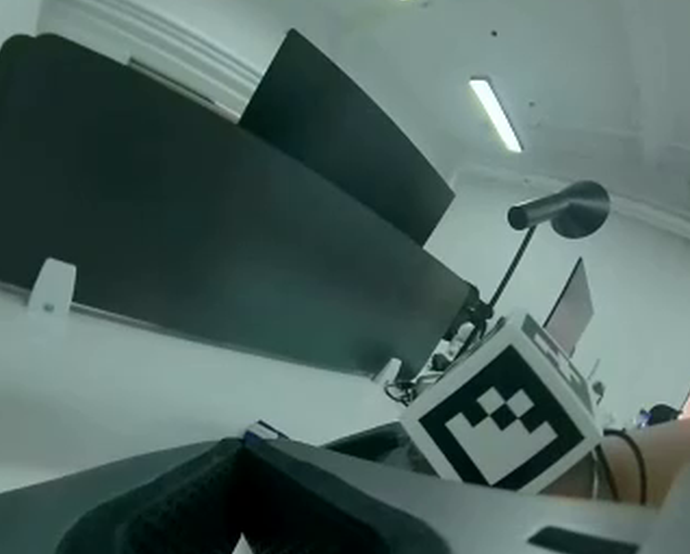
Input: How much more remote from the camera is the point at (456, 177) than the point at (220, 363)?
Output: 433.9 cm.
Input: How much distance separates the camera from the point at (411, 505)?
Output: 7.1 cm.
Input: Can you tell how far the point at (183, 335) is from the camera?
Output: 36.5 cm.
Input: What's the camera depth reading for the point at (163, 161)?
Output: 26.6 cm.
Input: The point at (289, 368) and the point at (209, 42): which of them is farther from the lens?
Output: The point at (209, 42).
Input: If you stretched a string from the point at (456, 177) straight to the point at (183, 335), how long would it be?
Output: 492.0 cm.
